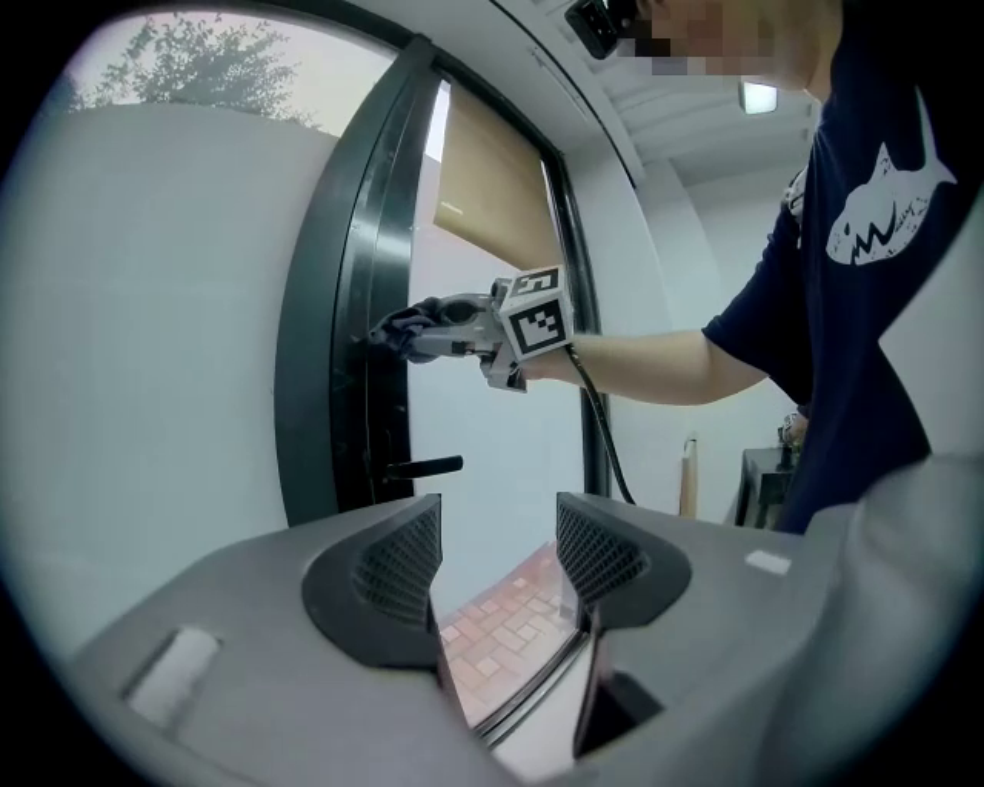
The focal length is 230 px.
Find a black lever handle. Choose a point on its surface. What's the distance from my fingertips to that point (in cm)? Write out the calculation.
Where the fingertips would meet: at (509, 497), depth ≈ 11.0 cm
Black lever handle: at (428, 466), depth ≈ 30.9 cm
Ahead = object depth - fingertip depth = 30.9 - 11.0 = 19.9 cm
Right of the fingertips ≈ -10.0 cm
Down from the fingertips ≈ 5.3 cm
Total distance = √(ahead² + right² + down²) = √(19.9² + (-10.0)² + 5.3²) = 22.9 cm
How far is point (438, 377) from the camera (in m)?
0.42
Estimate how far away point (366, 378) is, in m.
0.29
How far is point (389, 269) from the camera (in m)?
0.33
